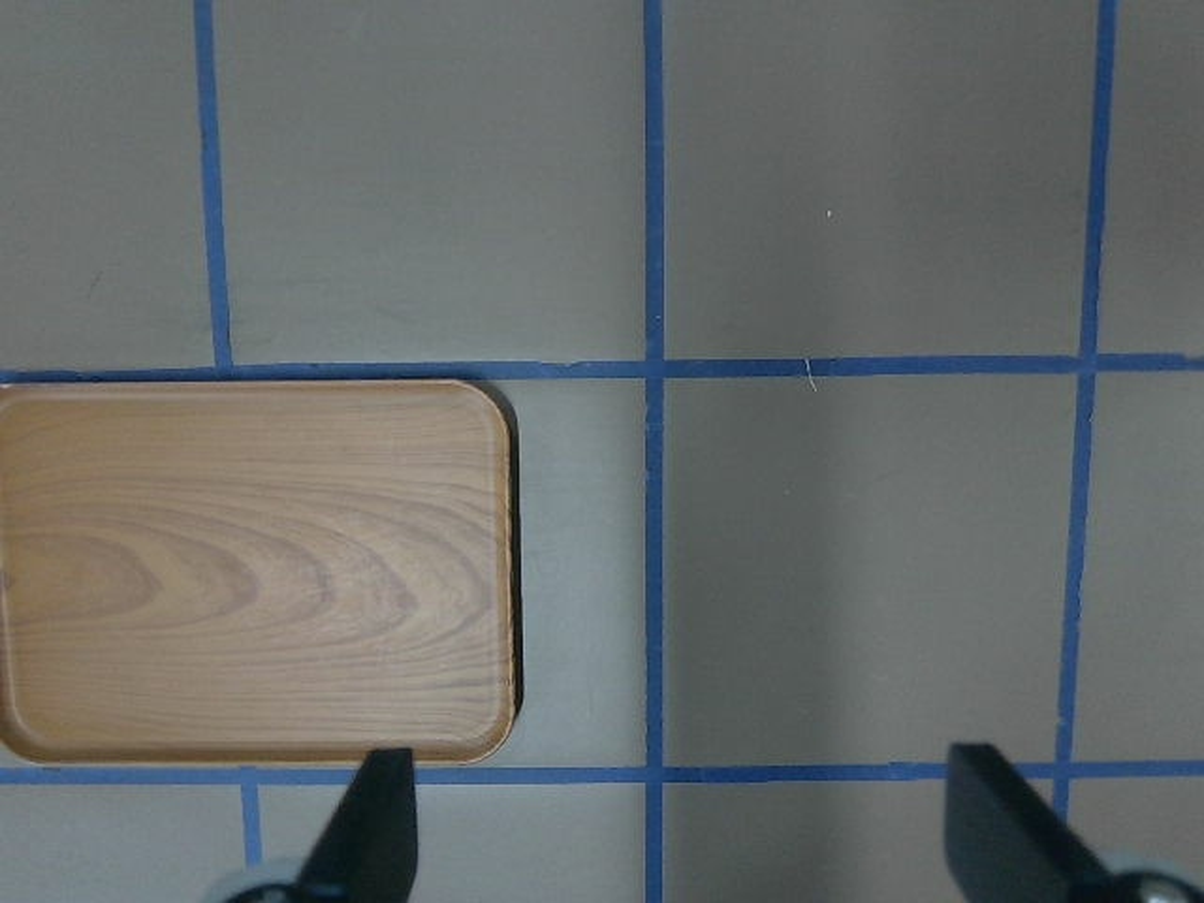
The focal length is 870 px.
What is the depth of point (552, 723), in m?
0.51
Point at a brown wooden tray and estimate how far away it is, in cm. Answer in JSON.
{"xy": [256, 572], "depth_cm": 50.3}
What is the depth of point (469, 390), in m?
0.49
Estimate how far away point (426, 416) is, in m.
0.49
